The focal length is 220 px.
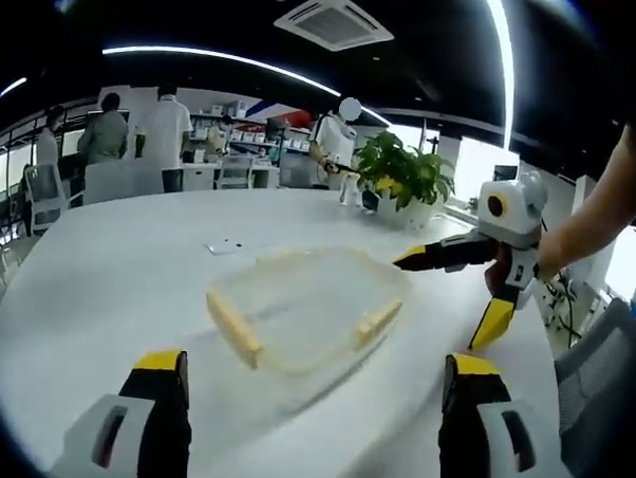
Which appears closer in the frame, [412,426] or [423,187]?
[412,426]

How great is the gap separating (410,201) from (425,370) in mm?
603

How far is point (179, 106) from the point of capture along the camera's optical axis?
1.633 meters

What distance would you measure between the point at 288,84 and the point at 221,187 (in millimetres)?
3294

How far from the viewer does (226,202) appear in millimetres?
706

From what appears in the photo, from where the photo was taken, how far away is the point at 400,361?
19.7cm

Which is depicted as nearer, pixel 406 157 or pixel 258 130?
pixel 406 157

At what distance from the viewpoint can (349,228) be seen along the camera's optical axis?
0.638 meters

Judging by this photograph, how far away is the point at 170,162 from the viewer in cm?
182.9

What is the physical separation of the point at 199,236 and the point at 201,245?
0.050 meters

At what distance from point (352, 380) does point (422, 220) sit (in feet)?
2.154

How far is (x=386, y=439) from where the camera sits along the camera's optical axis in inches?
4.39

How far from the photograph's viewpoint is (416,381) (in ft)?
0.560

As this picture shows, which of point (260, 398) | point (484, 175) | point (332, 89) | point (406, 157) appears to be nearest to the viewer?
point (260, 398)

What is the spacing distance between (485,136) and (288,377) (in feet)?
19.256

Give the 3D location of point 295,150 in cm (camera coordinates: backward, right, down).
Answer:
(-517.7, -55.6, -216.5)

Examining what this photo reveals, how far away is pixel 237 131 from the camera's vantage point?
448.2 centimetres

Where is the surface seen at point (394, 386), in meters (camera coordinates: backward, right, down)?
(-0.165, 0.071, 0.135)

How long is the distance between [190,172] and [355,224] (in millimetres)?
2647

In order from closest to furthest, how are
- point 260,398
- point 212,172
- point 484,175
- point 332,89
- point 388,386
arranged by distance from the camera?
point 260,398 < point 388,386 < point 212,172 < point 484,175 < point 332,89

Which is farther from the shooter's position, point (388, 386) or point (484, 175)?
point (484, 175)

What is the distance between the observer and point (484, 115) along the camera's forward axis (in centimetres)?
346.1

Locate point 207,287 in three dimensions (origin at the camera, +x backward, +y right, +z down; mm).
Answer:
(-264, -145, 61)
